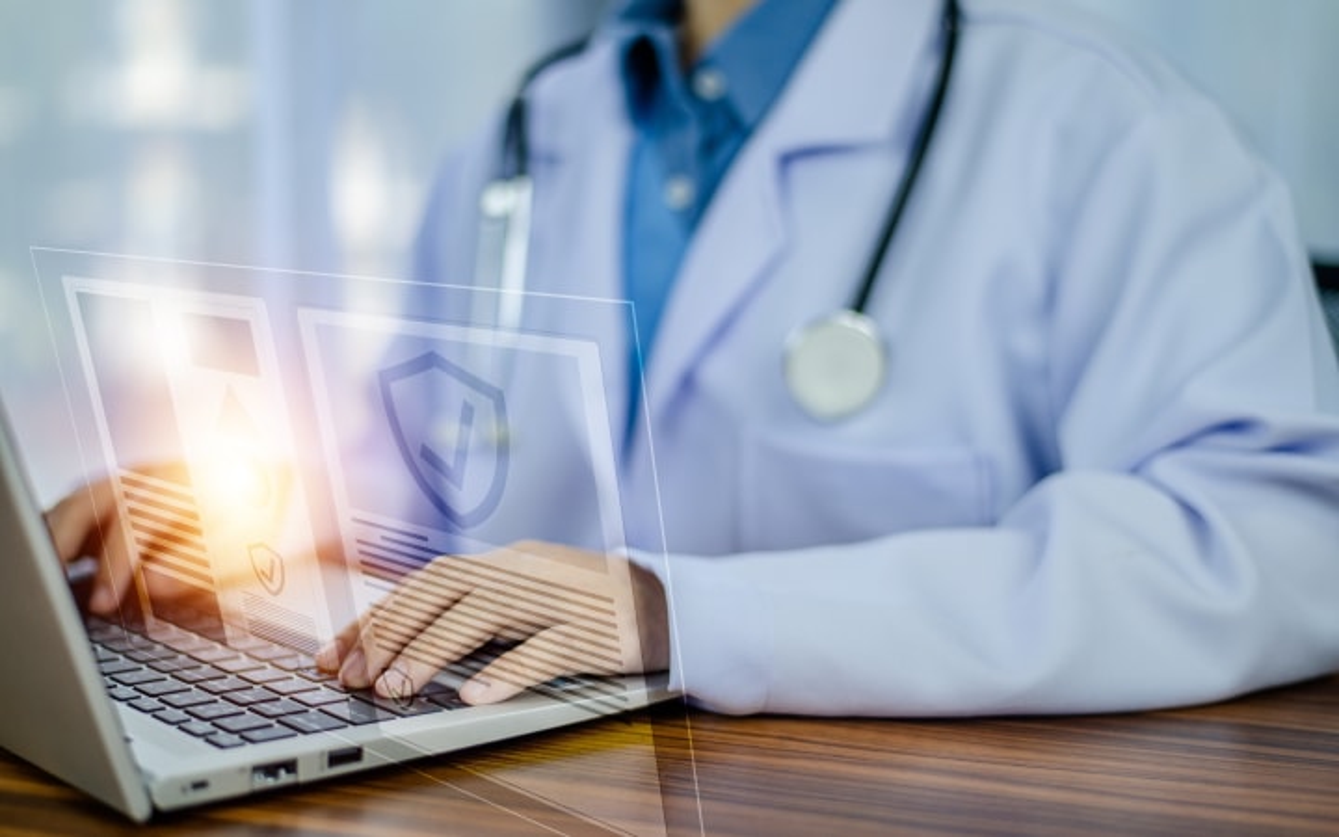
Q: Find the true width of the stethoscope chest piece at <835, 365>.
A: Approximately 0.049 m
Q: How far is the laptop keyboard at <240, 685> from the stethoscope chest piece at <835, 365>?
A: Approximately 0.419 m
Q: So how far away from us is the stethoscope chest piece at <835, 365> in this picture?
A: Approximately 1.096 m
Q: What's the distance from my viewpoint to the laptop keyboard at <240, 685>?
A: Approximately 0.762 m
